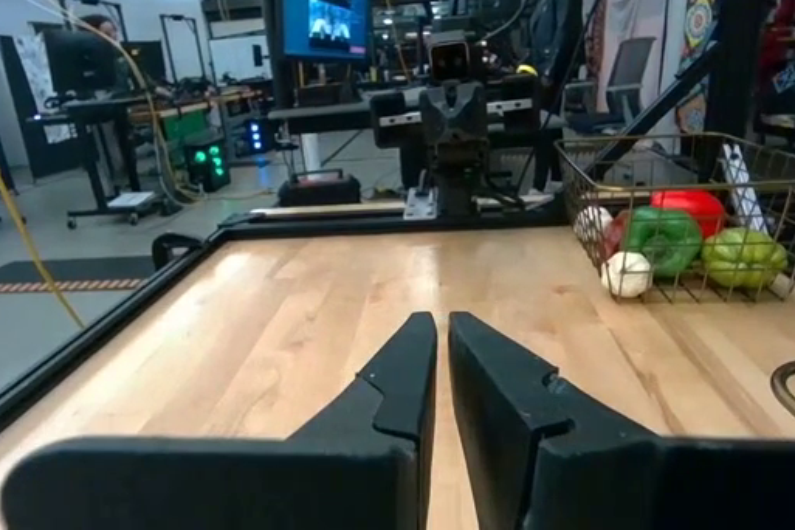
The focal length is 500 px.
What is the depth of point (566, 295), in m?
0.530
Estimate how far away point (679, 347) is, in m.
0.421
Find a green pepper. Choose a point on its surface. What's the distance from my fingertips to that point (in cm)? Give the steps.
Where the fingertips would meet: pixel (442, 343), depth ≈ 11.0 cm
Green pepper: pixel (662, 233), depth ≈ 51.8 cm
Ahead = object depth − fingertip depth = 51.8 − 11.0 = 40.8 cm
Right of the fingertips ≈ 26.7 cm
Down from the fingertips ≈ -4.3 cm
Distance = √(ahead² + right² + down²) = √(40.8² + 26.7² + (-4.3)²) = 48.9 cm
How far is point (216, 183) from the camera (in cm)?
533.3
